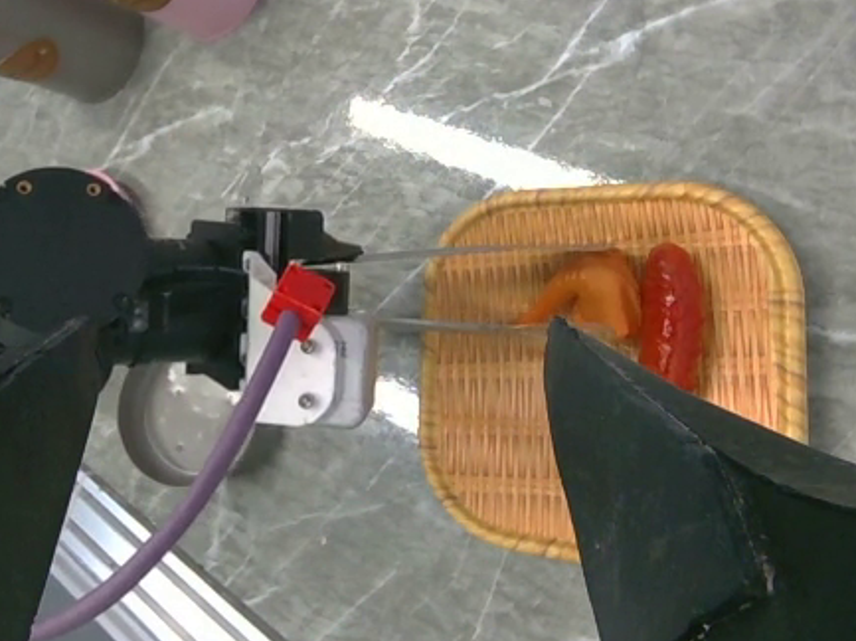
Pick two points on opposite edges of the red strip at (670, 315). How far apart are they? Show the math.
Actual size: about 3.0 cm
Opposite edges: (642, 315), (705, 317)
Size in the image = sqrt((705 - 642)^2 + (317 - 315)^2) = 63 px
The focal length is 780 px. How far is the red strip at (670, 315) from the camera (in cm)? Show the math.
Distance from the camera = focal length * actual size / size in the image = 780 * 3.0 / 63 = 37.1 cm
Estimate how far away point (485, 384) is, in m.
0.45
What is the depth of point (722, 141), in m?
0.41
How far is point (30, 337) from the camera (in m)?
0.24
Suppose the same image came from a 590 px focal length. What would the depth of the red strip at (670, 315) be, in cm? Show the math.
Distance from the camera = focal length * actual size / size in the image = 590 * 3.0 / 63 = 28.1 cm
